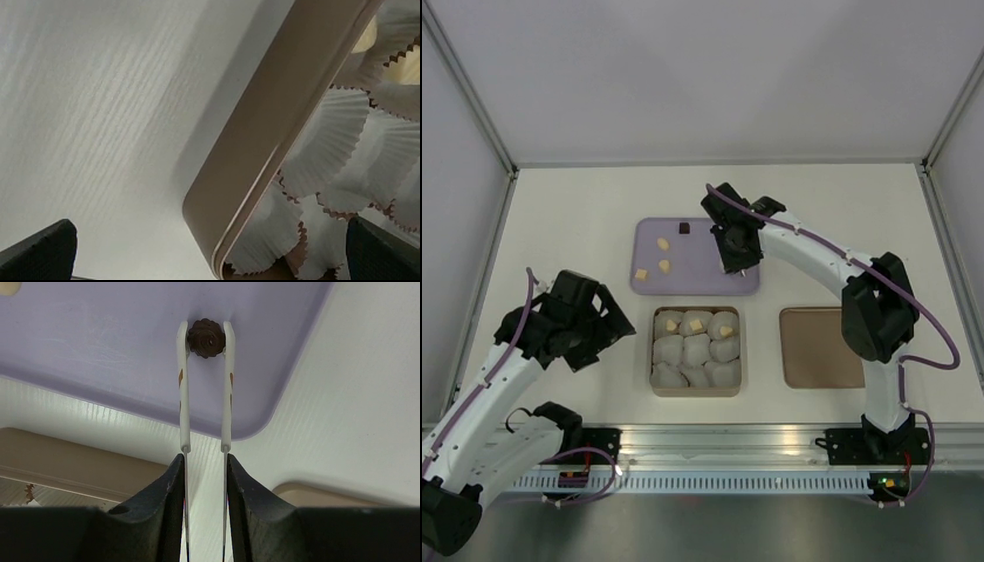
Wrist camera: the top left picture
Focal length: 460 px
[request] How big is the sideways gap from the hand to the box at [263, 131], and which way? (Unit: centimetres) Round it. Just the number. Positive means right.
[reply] 3
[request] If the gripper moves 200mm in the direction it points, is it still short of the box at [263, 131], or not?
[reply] Nope.
